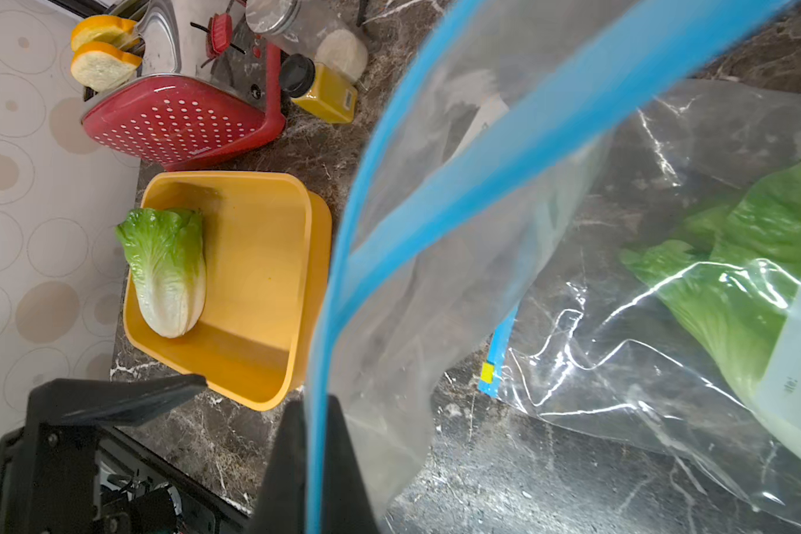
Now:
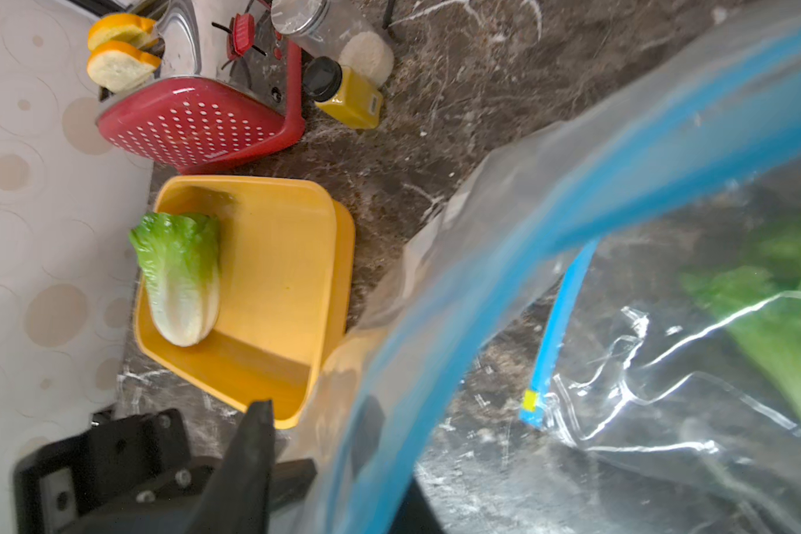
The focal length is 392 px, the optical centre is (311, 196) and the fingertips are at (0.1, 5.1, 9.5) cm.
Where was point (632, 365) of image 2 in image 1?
[575, 336]
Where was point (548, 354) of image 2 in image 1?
[504, 329]
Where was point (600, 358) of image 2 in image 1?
[550, 331]
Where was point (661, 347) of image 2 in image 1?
[601, 318]
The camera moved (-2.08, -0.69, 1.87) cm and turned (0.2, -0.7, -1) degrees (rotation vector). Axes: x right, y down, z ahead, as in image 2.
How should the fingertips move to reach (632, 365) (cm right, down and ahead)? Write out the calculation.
Same point in image 1: (575, 336)
Lens distortion: small
Without the rotation = (575, 336) rotated by (-0.2, 0.7, 1) degrees = (580, 343)
Shift in x = 580 - 632 = -52 px
Pixels from centre = 580 - 311 = 269 px
Depth = (focal length · move right - pixels from centre · move ahead) / shift = (392 · (-2.08) - 269 · 1.87) / (-52) = (-815.36 - 503.03) / (-52) = -1318.39 / (-52) = 25.4 cm
Right of the camera ≈ 20.9 cm
Down from the camera ≈ 10.3 cm
Offset = (right, down, depth) - fingertips = (20.9, 10.3, 25.4) - (0.1, 5.1, 9.5) = (20.8, 5.2, 15.9) cm
Is that point where the fingertips would close? no
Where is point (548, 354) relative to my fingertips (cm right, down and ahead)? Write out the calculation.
Same point in image 1: (504, 329)
Lens distortion: small
Without the rotation = (504, 329) rotated by (-0.2, 0.7, 1) degrees = (508, 335)
Shift in x = 508 - 548 = -40 px
Pixels from centre = 508 - 311 = 197 px
Depth = (focal length · move right - pixels from centre · move ahead) / shift = (392 · (-2.08) - 197 · 1.87) / (-40) = (-815.36 - 368.39) / (-40) = -1183.75 / (-40) = 29.6 cm
Right of the camera ≈ 18.0 cm
Down from the camera ≈ 11.1 cm
Offset = (right, down, depth) - fingertips = (18.0, 11.1, 29.6) - (0.1, 5.1, 9.5) = (17.9, 6.0, 20.1) cm
Is that point where the fingertips would close? no
